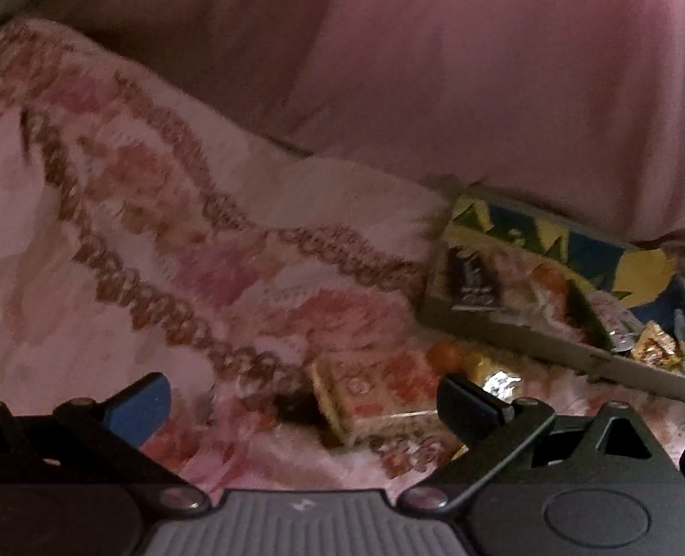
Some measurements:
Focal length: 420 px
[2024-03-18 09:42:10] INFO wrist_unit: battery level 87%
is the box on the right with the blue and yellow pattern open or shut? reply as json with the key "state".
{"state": "open"}

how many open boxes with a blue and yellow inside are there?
just one

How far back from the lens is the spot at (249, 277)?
401 mm

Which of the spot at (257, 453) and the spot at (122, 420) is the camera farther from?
the spot at (257, 453)

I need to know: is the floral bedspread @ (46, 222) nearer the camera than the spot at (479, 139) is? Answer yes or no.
yes

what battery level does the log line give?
87%

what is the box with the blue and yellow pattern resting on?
it's resting on the pink floral fabric.

